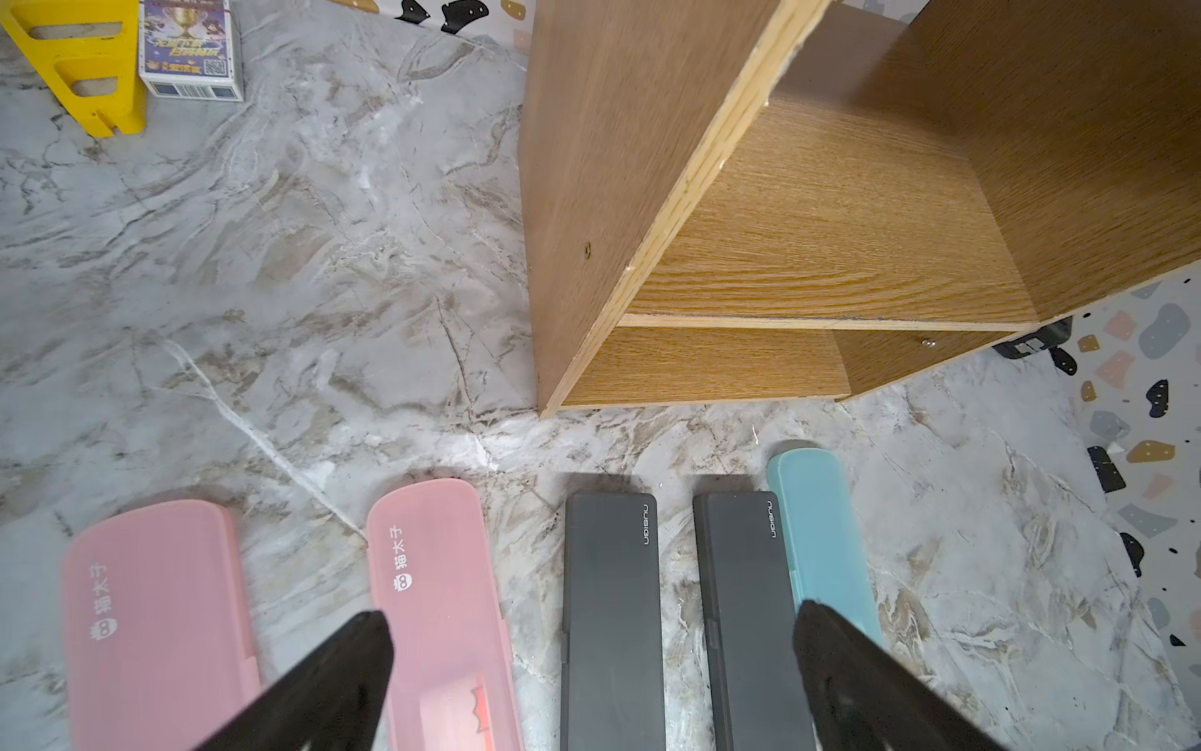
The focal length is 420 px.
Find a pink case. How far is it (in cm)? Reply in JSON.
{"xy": [156, 619], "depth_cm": 23.8}
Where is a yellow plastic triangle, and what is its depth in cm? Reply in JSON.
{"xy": [106, 116], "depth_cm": 30.9}
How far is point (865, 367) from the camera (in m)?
0.400
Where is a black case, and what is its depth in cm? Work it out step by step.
Position in the image: (610, 551)
Edge pixels: (563, 621), (660, 621)
Size in pixels = 660 - 563 = 97 px
Physical size ≈ 6.9 cm
Distance = focal length × physical size / size in pixels = 420 × 6.9 / 97 = 29.9 cm
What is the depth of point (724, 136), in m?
0.114
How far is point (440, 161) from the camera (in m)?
0.388
